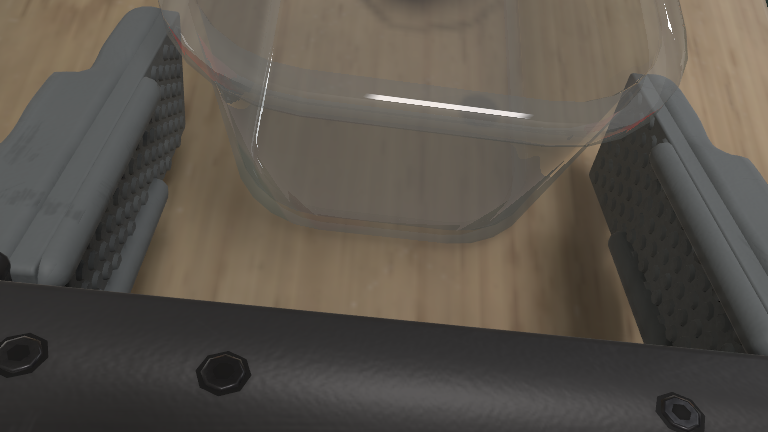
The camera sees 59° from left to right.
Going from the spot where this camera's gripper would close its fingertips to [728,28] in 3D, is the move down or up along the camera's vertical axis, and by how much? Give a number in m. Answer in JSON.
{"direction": "up", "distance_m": 0.032}

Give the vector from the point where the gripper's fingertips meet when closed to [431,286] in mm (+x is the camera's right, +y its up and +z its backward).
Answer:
(7, -42, -3)

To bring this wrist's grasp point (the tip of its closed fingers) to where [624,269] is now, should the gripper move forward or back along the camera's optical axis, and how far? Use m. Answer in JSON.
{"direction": "back", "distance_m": 0.018}

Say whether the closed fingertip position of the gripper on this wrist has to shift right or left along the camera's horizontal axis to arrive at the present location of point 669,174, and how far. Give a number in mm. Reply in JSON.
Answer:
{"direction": "right", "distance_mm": 46}

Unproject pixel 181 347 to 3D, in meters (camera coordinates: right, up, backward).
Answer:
(-0.019, -0.012, -0.063)

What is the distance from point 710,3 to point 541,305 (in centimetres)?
12.5

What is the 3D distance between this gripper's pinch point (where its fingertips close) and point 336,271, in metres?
0.041

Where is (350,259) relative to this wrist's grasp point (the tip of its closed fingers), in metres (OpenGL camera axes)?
(-0.011, -0.036, -0.004)

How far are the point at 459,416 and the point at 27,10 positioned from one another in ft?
0.554

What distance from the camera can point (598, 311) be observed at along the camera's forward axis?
0.157 metres

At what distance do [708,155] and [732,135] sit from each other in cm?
7.9

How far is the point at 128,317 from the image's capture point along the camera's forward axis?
6.5cm

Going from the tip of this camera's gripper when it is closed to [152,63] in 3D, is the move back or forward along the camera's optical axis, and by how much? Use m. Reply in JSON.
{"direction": "back", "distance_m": 0.029}

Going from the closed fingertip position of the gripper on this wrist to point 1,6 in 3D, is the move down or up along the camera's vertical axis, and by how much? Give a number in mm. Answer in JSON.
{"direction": "up", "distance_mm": 29}

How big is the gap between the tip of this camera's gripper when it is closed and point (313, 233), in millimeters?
36

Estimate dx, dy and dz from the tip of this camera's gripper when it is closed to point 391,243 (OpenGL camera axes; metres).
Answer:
(-0.002, -0.032, -0.007)

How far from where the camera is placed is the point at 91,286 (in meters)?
0.100

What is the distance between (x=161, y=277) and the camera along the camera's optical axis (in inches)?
5.79

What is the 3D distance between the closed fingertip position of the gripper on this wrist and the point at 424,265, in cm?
3.8

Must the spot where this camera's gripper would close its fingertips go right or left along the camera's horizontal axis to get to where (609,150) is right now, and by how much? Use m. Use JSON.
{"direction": "right", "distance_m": 0.046}
